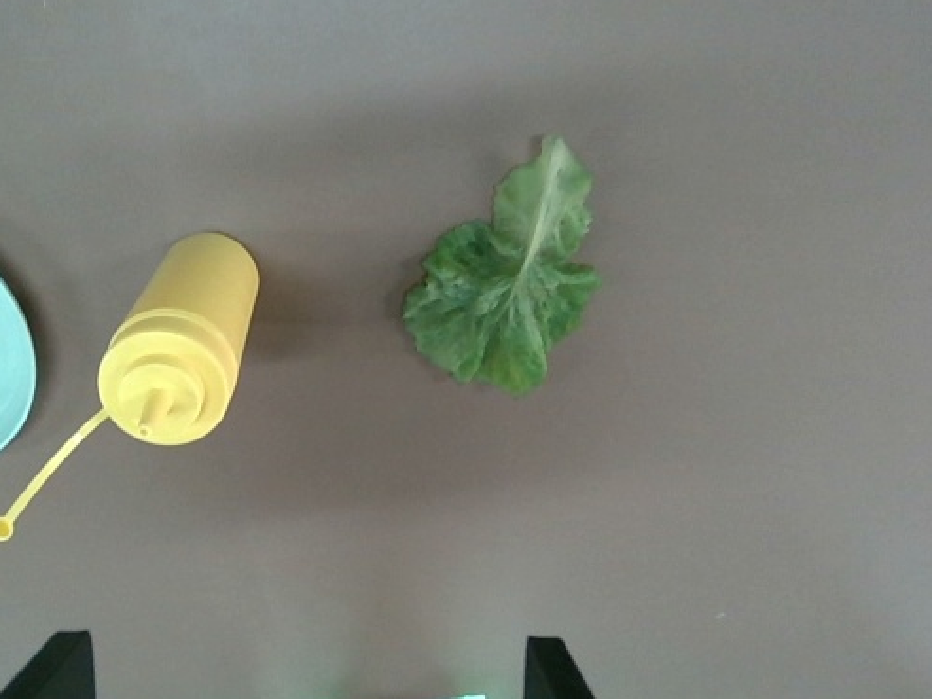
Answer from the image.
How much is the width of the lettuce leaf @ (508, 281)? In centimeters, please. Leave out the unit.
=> 10.4
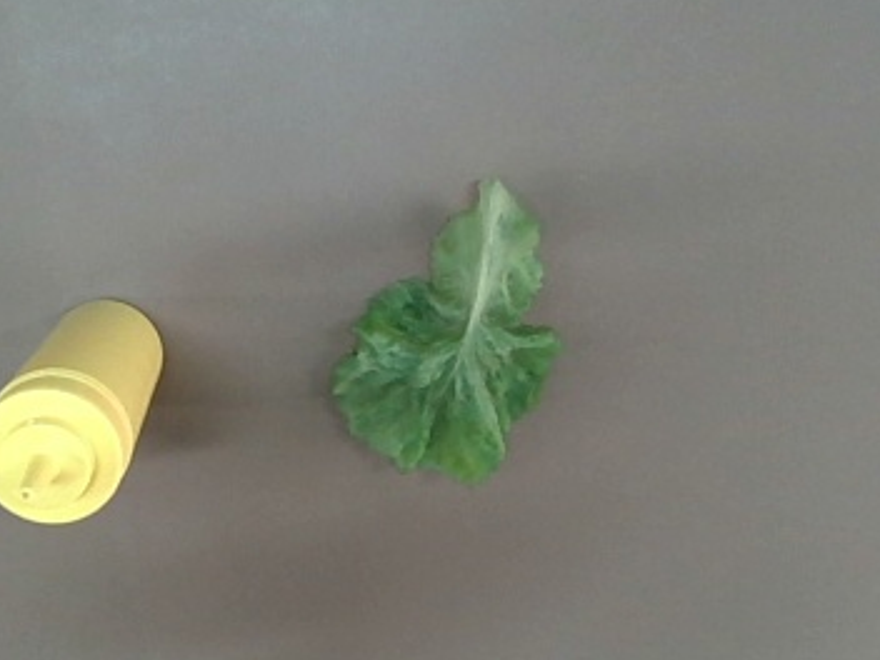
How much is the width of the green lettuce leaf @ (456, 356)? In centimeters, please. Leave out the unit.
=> 10.6
